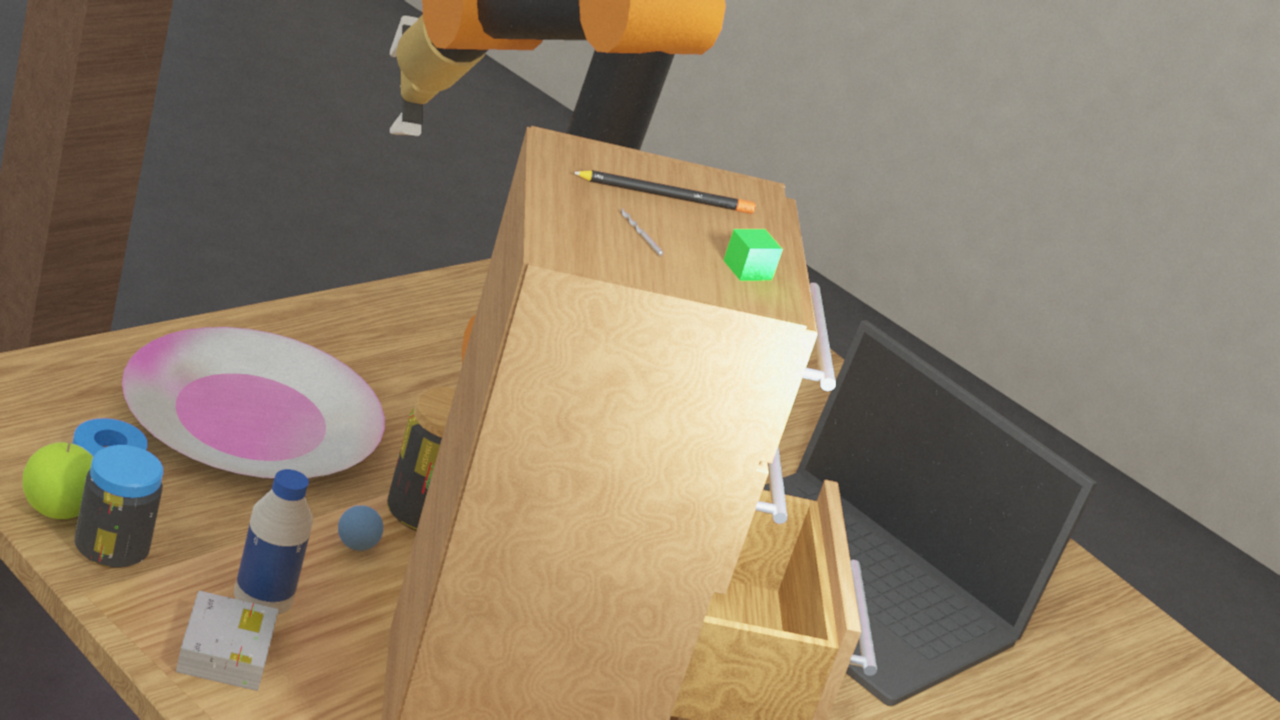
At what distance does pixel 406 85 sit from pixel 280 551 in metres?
0.61

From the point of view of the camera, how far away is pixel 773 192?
2130 millimetres

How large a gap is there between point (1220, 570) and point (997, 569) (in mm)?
2183

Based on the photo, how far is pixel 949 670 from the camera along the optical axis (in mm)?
2533

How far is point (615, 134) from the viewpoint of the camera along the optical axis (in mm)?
2366

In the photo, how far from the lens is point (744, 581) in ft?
7.66

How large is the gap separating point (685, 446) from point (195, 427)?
72.2 centimetres

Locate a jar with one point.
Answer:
(119,506)

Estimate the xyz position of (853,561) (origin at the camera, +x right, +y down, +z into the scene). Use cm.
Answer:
(18.7, 17.7, 229.7)

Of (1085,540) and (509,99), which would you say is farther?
(509,99)

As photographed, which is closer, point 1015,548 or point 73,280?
point 1015,548

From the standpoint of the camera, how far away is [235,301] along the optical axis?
4568 mm

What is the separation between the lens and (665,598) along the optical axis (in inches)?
81.95

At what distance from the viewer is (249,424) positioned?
2585mm

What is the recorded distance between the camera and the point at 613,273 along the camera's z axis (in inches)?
76.55

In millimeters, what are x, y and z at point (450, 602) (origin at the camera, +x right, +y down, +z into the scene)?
(-150, 192, 2078)

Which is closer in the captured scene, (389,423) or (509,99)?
(389,423)

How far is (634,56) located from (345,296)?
2.117 ft

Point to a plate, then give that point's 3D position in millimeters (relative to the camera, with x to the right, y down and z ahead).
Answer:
(253, 402), at (-386, 42, 2619)
